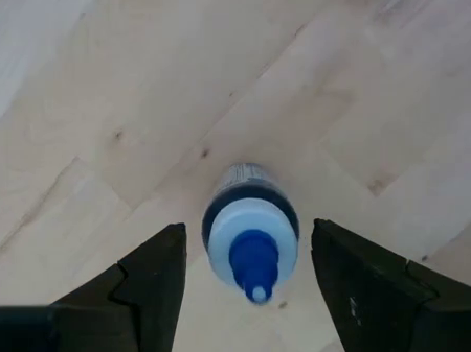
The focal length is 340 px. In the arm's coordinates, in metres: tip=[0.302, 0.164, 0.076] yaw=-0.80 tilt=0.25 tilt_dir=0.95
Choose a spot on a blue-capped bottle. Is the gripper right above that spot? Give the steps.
Blue-capped bottle: pixel (251, 233)
Going straight down, the gripper lands at: (246, 229)
Offset right in the picture ~ 0.001 m
Offset up in the picture ~ 0.001 m
Picture right, in the arm's axes = (cos(yaw), sin(yaw)) = (cos(-0.80), sin(-0.80)) = (0.697, -0.717)
Picture up, in the arm's axes = (-sin(yaw), cos(yaw)) = (0.717, 0.697)
Move = offset right * picture right + offset up * picture up = 0.001 * (0.697, -0.717) + 0.001 * (0.717, 0.697) = (0.001, 0.000) m
New position = tip + move = (0.302, 0.164) + (0.001, 0.000) = (0.303, 0.164) m
Length of the move = sqrt(0.001**2 + 0.000**2) = 0.001 m
Lined up (within 0.02 m)? 0.001 < 0.02, so yes
